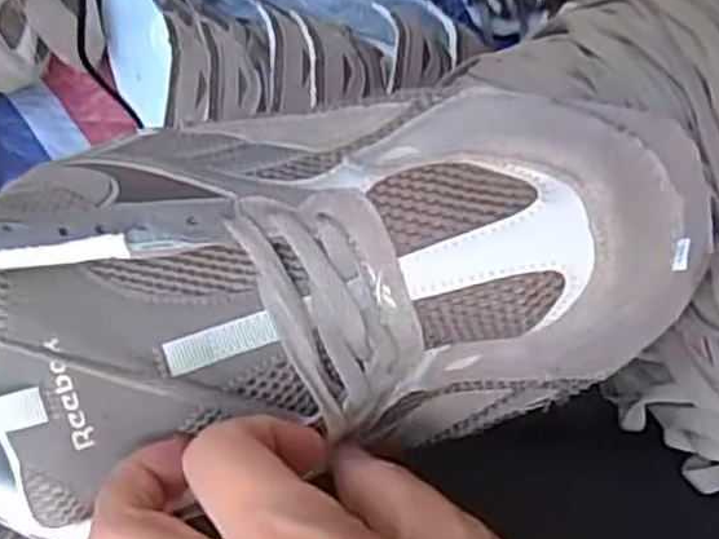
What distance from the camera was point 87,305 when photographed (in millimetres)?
247

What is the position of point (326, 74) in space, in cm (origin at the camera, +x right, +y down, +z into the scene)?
(-2.9, -16.6, 71.9)

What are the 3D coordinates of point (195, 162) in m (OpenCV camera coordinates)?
(-0.056, -0.036, 0.282)

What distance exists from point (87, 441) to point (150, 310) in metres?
0.043

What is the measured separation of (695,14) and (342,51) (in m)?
0.422

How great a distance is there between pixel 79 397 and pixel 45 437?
0.65 inches

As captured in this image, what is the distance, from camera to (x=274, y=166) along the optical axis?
0.925 ft

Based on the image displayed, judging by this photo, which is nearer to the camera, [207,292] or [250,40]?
[207,292]

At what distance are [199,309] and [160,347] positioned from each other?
1.6 centimetres

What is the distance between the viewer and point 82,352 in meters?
0.242

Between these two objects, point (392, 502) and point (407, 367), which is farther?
point (407, 367)

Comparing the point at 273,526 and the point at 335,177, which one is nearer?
the point at 273,526

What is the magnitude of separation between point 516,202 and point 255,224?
78mm

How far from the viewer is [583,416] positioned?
0.324 meters

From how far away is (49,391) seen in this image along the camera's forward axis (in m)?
0.240

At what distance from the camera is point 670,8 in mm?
340

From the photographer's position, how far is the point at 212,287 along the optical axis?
10.04 inches

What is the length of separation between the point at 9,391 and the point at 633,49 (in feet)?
0.842

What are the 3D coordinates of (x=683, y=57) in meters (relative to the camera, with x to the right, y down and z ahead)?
(0.117, -0.077, 0.321)

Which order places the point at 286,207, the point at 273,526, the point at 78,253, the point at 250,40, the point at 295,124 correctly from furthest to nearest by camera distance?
the point at 250,40, the point at 295,124, the point at 286,207, the point at 78,253, the point at 273,526

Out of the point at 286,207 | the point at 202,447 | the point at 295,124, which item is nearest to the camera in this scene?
the point at 202,447

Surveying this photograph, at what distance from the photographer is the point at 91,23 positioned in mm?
840

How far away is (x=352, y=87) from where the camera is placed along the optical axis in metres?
0.722
